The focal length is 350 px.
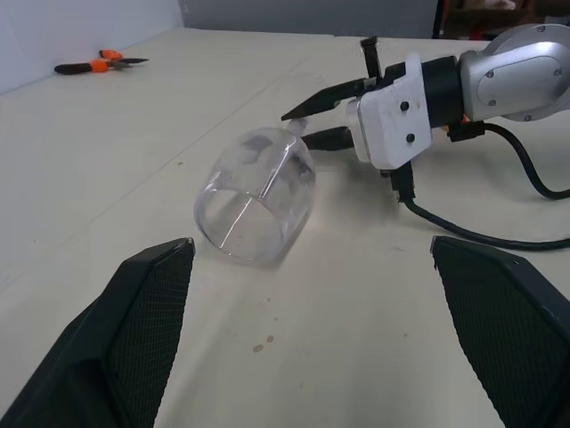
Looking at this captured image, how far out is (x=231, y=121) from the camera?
0.407 m

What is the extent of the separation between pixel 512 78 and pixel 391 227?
0.120m

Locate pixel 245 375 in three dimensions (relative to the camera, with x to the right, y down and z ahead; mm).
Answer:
(-20, 80, 175)

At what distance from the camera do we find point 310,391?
0.549 ft

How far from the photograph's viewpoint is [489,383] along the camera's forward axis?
0.252ft

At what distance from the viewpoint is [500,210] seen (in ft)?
0.818

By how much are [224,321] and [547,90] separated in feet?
0.798

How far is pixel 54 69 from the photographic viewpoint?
24.08 inches

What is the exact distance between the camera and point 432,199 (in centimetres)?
26.6

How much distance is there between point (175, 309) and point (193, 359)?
0.113 metres

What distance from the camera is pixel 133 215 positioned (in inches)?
10.98

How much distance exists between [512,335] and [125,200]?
0.955 feet

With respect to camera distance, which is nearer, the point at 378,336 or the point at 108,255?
the point at 378,336

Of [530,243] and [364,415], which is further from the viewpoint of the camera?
[530,243]

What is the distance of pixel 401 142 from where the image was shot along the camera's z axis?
223 millimetres

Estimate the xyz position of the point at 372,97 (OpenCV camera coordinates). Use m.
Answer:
(0.051, -0.070, 0.211)

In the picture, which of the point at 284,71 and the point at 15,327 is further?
the point at 284,71

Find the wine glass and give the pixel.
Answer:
(257, 193)
